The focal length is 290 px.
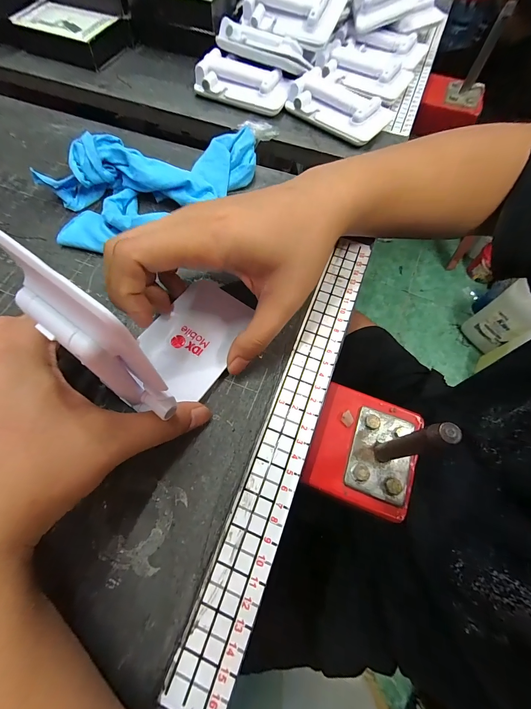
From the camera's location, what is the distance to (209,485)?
17.6cm

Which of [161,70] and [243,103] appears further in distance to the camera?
[161,70]

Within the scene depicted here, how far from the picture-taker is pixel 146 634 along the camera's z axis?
14.5 cm

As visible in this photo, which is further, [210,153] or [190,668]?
[210,153]

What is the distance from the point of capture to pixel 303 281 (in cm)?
18.6

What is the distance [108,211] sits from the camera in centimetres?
24.1

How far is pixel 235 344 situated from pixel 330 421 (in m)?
0.094

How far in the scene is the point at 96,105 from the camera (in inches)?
13.86

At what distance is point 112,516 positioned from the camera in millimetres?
165

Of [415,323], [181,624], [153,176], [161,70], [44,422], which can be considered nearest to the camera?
[44,422]

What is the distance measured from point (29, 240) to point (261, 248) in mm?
228

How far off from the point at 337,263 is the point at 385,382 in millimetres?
304

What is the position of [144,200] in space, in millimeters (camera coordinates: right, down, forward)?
(-115, -147, 271)

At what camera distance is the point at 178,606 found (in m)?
0.152

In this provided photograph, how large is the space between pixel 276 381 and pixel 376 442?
86mm

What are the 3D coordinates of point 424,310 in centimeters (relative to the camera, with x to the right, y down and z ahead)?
(65.1, -18.0, 123.6)

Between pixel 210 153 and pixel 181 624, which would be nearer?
pixel 181 624

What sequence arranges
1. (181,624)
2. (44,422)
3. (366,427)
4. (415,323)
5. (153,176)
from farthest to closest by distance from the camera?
(415,323), (153,176), (366,427), (181,624), (44,422)

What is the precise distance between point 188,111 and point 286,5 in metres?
0.160

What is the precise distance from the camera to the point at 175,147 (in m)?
0.305

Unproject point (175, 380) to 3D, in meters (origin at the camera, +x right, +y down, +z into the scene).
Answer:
(-0.062, 0.018, 0.196)

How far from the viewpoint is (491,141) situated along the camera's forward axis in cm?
25.0

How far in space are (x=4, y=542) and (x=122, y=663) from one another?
0.312 ft
